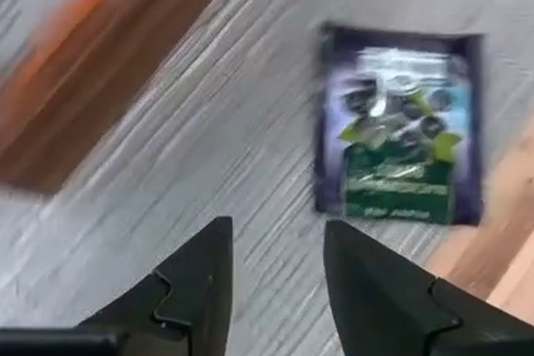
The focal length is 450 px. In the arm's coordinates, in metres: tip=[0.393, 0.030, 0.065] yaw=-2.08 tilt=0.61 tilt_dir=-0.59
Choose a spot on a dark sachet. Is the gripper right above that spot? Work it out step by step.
Dark sachet: at (397, 127)
Spot straight below the gripper: (266, 255)
Error right in the picture ≈ 0.050 m
Error up in the picture ≈ 0.048 m
Picture right, in the arm's axes = (cos(yaw), sin(yaw)) = (cos(-2.08), sin(-2.08)) = (-0.487, -0.873)
Picture up, in the arm's axes = (-sin(yaw), cos(yaw)) = (0.873, -0.487)
Move = error right × picture right + error up × picture up = 0.050 × (-0.487, -0.873) + 0.048 × (0.873, -0.487) = (0.018, -0.067) m
Target = tip + move = (0.393, 0.030) + (0.018, -0.067) = (0.411, -0.037) m
Distance to move = √(0.018² + (-0.067)²) = 0.069 m
Lined up (within 0.02 m)? 0.069 ≥ 0.02, so no
